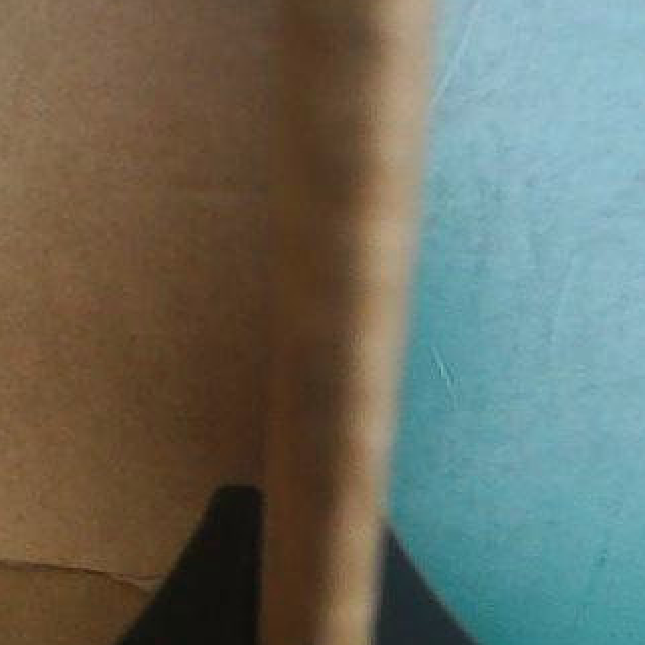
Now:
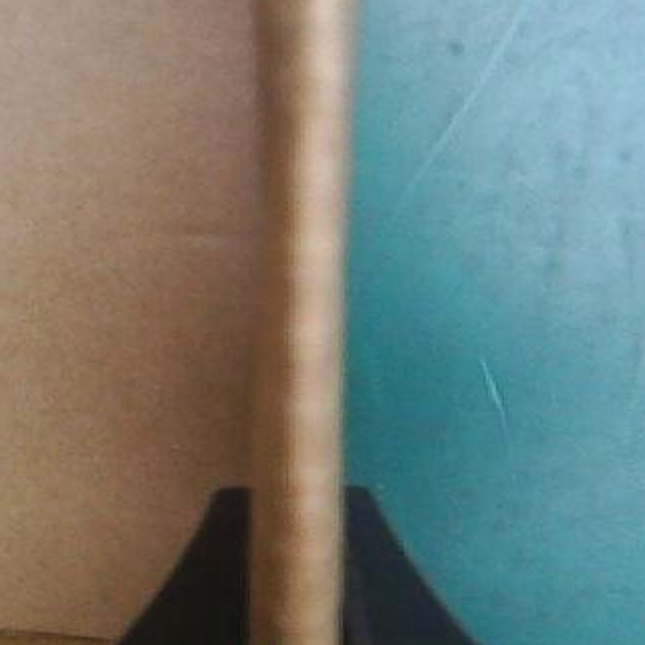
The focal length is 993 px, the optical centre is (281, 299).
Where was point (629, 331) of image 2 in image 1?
[542, 317]
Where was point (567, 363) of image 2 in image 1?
[497, 344]
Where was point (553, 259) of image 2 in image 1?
[481, 264]
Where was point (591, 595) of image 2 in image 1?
[526, 528]
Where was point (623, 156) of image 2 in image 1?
[529, 184]
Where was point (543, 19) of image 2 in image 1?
[463, 85]
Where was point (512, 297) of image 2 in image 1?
[452, 294]
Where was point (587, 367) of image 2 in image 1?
[512, 347]
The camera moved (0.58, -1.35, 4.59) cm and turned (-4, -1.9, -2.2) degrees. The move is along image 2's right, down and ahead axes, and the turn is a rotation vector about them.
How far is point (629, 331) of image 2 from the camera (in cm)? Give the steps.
Same point in image 1: (542, 317)
Lens distortion: small
Corrected for the turn = (542, 317) rotated by (4, 1.9, 2.2) degrees = (578, 258)
Parallax in y = 258 − 331 = -73 px
Pixels from centre = 258 − 299 = -41 px
Depth = (focal length × move down − pixels from centre × move ahead) / parallax = (993 × (-1.35) − (-41) × 4.59) / (-73) = (-1340.55 − (-188.19)) / (-73) = -1152.36 / (-73) = 15.8 cm
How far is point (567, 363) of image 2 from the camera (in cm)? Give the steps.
Same point in image 1: (497, 344)
Lens distortion: small
Corrected for the turn = (497, 344) rotated by (4, 1.9, 2.2) degrees = (531, 284)
Parallax in y = 284 − 363 = -79 px
Pixels from centre = 284 − 299 = -15 px
Depth = (focal length × move down − pixels from centre × move ahead) / parallax = (993 × (-1.35) − (-15) × 4.59) / (-79) = (-1340.55 − (-68.85)) / (-79) = -1271.7 / (-79) = 16.1 cm
